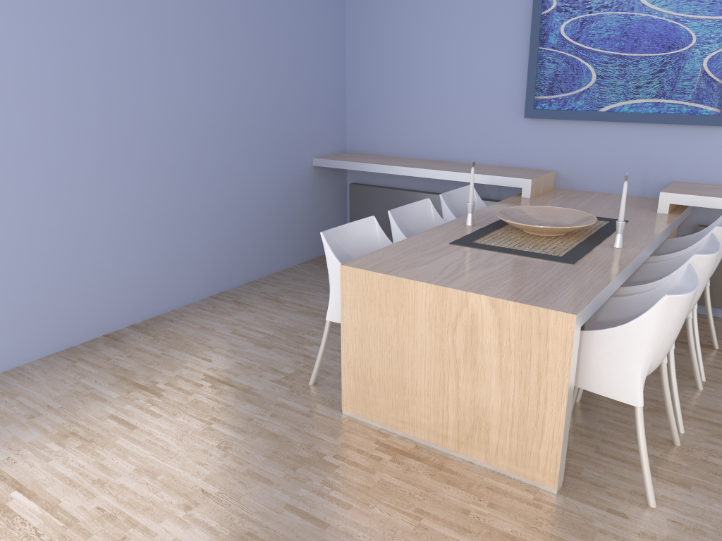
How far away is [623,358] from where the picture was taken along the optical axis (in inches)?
87.1

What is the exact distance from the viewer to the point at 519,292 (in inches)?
91.5

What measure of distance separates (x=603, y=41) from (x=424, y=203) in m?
1.58

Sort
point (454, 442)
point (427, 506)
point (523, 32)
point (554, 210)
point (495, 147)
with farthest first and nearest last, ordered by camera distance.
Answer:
point (495, 147), point (523, 32), point (554, 210), point (454, 442), point (427, 506)

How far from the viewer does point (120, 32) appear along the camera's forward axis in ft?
11.4

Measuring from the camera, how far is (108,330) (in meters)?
3.76

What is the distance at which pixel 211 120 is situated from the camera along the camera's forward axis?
4.12 m

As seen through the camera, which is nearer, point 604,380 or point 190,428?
point 604,380

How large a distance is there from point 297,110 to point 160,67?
1.27m

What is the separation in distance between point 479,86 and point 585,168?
0.98m

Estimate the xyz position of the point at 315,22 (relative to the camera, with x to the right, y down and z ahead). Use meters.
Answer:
(-0.35, -1.90, 4.77)

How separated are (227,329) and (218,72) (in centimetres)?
169

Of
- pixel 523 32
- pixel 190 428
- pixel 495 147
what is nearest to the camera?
pixel 190 428

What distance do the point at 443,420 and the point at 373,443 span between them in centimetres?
32

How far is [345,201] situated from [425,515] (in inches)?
142

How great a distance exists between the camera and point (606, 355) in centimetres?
224

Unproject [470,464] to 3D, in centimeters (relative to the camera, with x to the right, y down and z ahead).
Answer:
(44, 78, 251)

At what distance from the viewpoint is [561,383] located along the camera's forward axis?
2.21 meters

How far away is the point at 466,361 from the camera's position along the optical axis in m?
2.41

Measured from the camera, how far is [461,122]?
15.4 ft

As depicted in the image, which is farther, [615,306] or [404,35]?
[404,35]

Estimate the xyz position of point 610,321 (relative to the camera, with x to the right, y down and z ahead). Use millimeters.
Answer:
(1060, 217, 2653)

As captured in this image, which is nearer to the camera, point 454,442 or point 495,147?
point 454,442
